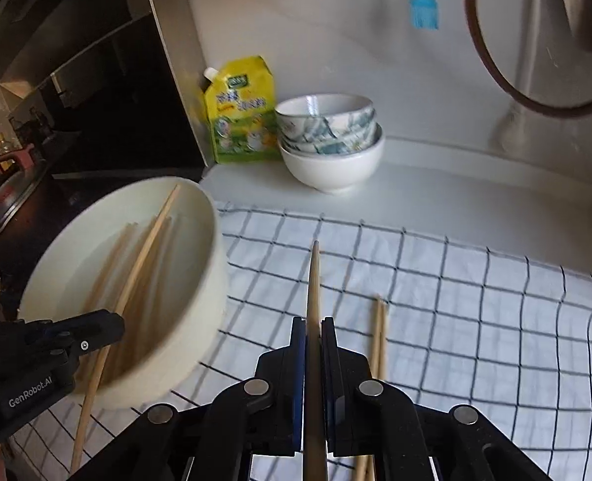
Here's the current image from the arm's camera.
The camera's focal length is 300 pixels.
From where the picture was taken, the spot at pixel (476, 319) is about 247 millimeters away.
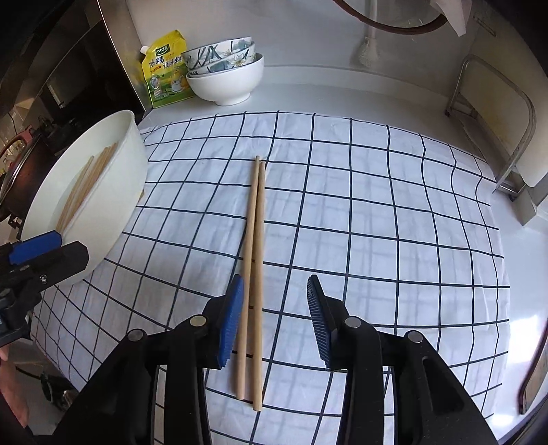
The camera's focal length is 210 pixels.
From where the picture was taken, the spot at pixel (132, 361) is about 51 millimeters away.
